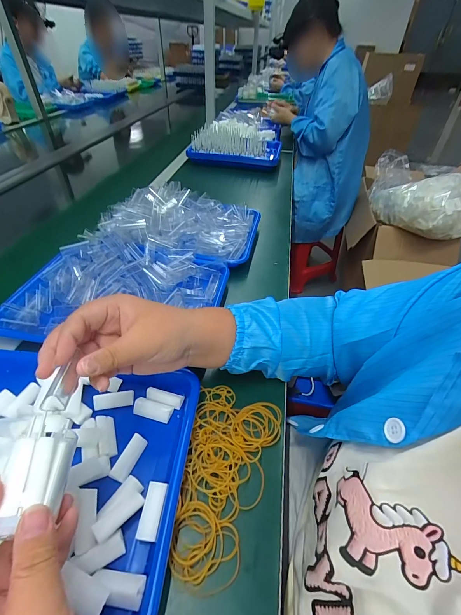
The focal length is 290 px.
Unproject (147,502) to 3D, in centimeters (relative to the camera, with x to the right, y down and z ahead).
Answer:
(-7.8, 18.5, 27.6)

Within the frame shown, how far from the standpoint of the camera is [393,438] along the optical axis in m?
0.235

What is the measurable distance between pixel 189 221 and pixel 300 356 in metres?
0.408

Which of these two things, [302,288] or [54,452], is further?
[302,288]

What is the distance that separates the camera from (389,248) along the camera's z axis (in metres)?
1.176

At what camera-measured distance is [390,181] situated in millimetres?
1457

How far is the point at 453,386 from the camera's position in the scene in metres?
0.196

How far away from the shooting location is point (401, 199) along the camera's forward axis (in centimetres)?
111.7

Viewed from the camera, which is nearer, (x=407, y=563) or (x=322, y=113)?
(x=407, y=563)

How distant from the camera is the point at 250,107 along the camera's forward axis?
5.211 ft

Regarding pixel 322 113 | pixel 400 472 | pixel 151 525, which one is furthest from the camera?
pixel 322 113

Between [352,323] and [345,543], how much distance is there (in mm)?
217

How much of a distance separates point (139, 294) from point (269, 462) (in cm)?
33.0

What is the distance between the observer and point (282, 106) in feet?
3.982

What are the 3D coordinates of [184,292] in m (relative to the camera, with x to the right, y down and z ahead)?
(-0.078, -0.025, 0.487)

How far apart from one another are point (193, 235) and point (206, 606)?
1.816 ft

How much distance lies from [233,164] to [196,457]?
94.8cm

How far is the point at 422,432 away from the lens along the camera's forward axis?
212 millimetres

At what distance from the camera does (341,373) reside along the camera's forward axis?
1.325 feet

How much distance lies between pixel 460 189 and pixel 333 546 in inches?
46.24

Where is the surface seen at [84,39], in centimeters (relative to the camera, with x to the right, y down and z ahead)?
(-91.9, -168.7, 182.9)

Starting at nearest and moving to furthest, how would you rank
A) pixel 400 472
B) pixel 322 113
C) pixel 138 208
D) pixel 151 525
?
pixel 400 472
pixel 151 525
pixel 138 208
pixel 322 113

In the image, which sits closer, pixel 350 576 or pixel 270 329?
pixel 350 576
